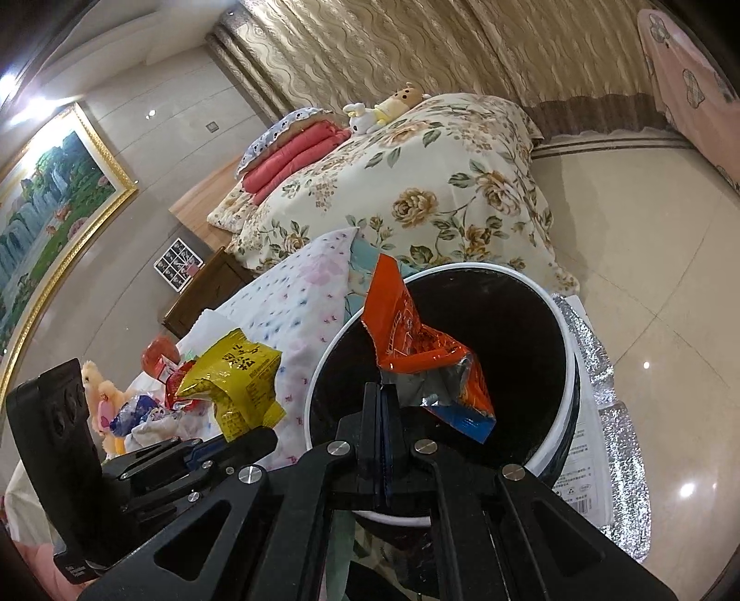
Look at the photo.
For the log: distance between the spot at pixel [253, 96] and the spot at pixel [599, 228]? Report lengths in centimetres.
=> Roughly 255.5 cm.
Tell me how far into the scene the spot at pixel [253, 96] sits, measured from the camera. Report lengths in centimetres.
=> I'd estimate 168.4 cm.
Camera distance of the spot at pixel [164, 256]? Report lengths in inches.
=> 51.7 in, roughly.
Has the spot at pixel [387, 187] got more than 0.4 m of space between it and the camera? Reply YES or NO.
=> YES
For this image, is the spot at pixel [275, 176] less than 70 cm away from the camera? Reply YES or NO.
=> NO
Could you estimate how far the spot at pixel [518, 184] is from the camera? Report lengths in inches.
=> Looks like 23.9 in.
